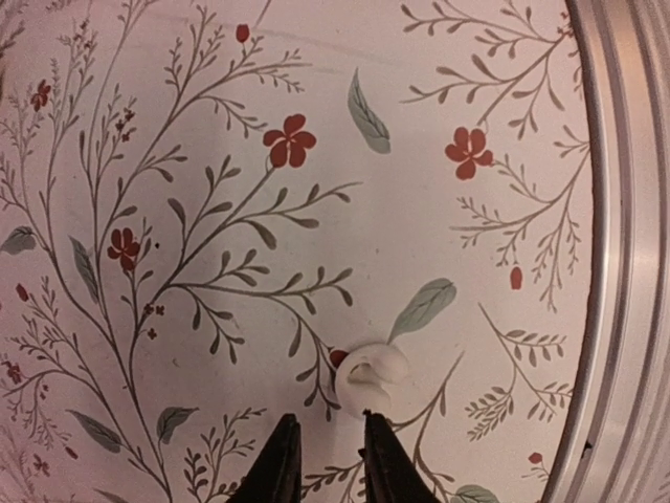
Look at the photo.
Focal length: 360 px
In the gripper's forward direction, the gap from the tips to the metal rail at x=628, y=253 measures 44 mm.
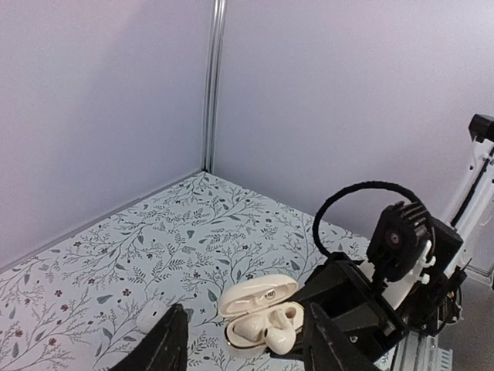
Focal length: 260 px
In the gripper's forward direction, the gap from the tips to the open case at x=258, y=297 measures 44 mm.
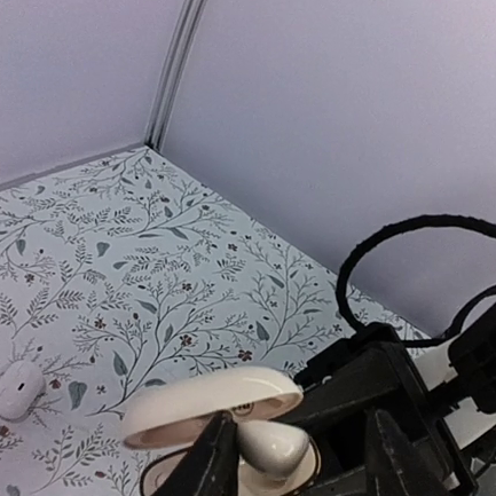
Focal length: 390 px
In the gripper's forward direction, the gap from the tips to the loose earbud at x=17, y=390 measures 124 mm.
